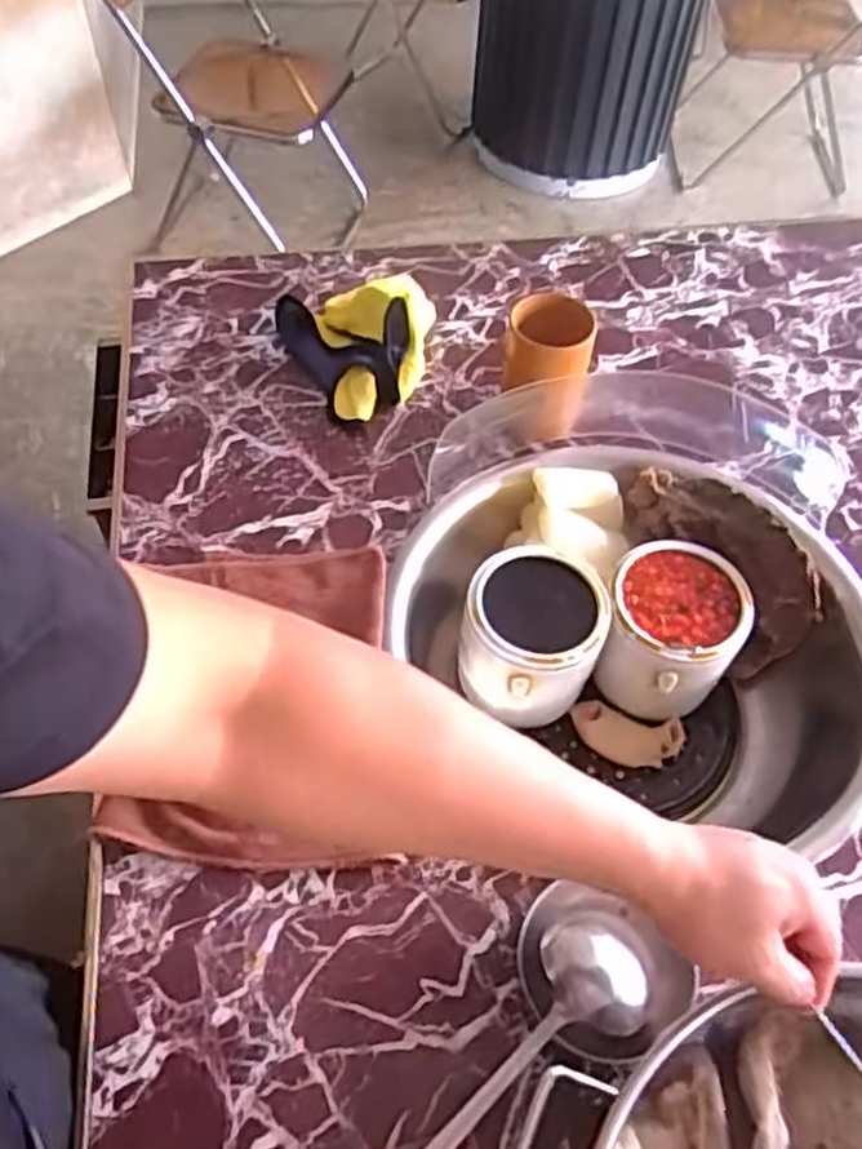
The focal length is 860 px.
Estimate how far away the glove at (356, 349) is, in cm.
92.8
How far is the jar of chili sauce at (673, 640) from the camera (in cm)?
81.0
